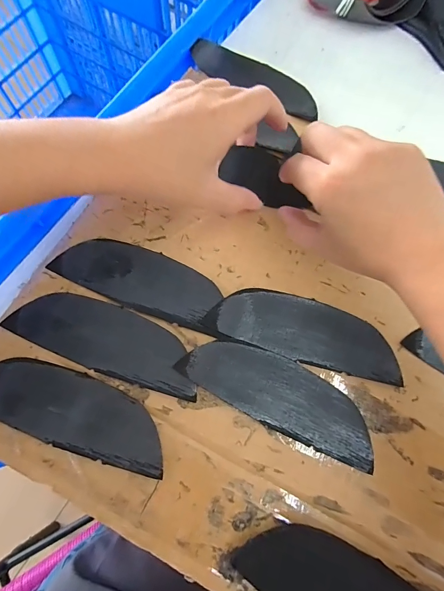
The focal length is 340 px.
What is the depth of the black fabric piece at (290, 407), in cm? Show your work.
Endpoints: (186, 358), (373, 452)
Physical size: about 14.6 cm
Size in pixels = sqrt((373 - 186)^2 + (452 - 358)^2) = 209 px
Distance from the camera = focal length * physical size / size in pixels = 340 * 14.6 / 209 = 23.8 cm
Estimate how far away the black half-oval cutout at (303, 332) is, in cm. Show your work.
Endpoints: (203, 319), (402, 377)
Physical size: about 15.3 cm
Size in pixels = sqrt((402 - 203)^2 + (377 - 319)^2) = 207 px
Distance from the camera = focal length * physical size / size in pixels = 340 * 15.3 / 207 = 25.1 cm
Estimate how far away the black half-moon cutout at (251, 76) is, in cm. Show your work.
Endpoints: (190, 49), (317, 108)
Physical size: about 13.4 cm
Size in pixels = sqrt((317 - 190)^2 + (108 - 49)^2) = 140 px
Distance from the camera = focal length * physical size / size in pixels = 340 * 13.4 / 140 = 32.5 cm
